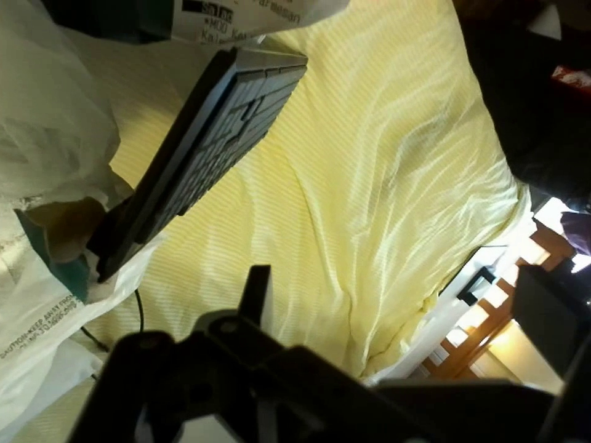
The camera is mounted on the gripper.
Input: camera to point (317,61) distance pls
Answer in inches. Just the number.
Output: 23
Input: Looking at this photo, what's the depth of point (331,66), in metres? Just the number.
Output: 0.60
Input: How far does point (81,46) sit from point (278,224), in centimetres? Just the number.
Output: 38
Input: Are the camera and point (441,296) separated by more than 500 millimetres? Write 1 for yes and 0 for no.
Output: 1
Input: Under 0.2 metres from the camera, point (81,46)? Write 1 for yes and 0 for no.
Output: 0
